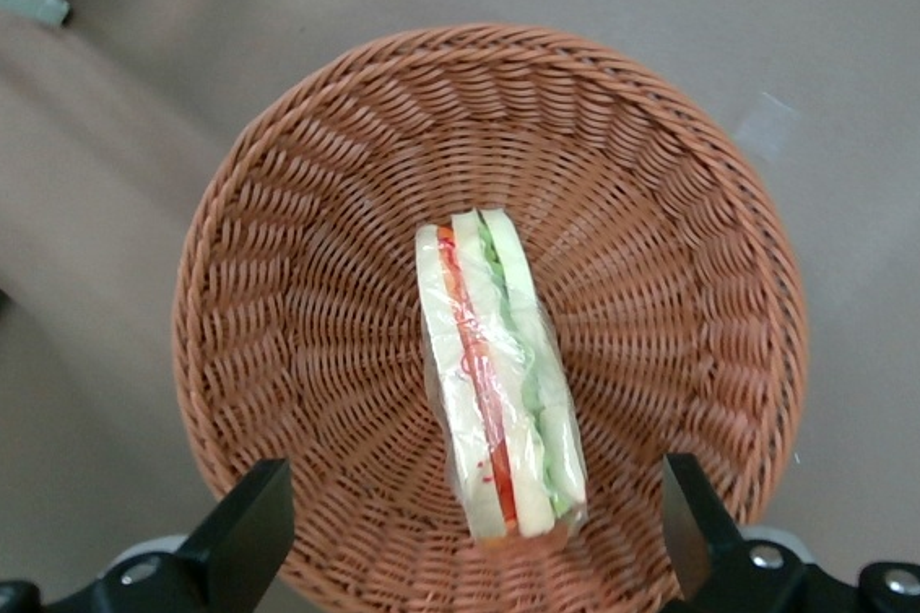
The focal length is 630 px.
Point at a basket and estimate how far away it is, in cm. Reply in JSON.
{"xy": [322, 191], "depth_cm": 32.9}
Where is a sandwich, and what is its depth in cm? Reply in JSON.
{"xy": [491, 379], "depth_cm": 24.8}
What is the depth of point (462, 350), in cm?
25.8
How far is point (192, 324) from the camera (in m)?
0.297
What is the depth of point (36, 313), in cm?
36.4
